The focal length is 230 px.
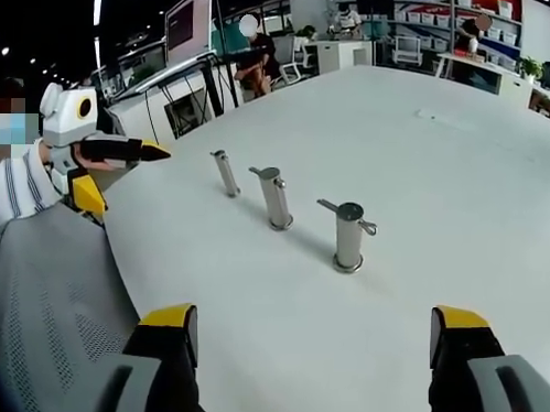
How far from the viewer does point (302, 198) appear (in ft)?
0.90

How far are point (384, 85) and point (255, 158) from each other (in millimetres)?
532

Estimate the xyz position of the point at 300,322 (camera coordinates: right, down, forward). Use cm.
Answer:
(1.8, 9.0, 16.5)

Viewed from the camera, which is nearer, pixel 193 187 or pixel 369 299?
pixel 369 299

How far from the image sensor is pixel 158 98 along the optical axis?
164.5 centimetres

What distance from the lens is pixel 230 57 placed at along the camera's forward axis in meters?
1.58

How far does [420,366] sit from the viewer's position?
11.3 centimetres

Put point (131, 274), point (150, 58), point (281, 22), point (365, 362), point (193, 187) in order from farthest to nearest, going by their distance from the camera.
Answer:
point (281, 22), point (150, 58), point (193, 187), point (131, 274), point (365, 362)

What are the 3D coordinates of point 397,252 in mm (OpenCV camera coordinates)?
(111, 43, 190)

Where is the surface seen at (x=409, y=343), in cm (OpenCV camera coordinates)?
(9.5, 10.2, 12.9)

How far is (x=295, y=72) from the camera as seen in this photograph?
2.30 m

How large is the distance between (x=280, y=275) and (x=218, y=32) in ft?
6.51

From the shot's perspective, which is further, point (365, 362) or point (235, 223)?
point (235, 223)

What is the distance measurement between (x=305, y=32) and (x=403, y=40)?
1854 millimetres

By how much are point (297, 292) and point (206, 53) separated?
0.63 meters

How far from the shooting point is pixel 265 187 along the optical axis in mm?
211

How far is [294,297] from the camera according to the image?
182 mm

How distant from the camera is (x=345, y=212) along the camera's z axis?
158mm

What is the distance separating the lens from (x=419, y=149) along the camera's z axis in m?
0.31

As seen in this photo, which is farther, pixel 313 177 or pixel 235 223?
pixel 313 177

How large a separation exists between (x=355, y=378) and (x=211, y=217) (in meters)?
0.23

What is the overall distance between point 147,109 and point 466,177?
2066 mm

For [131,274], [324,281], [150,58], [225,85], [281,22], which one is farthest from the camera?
[281,22]
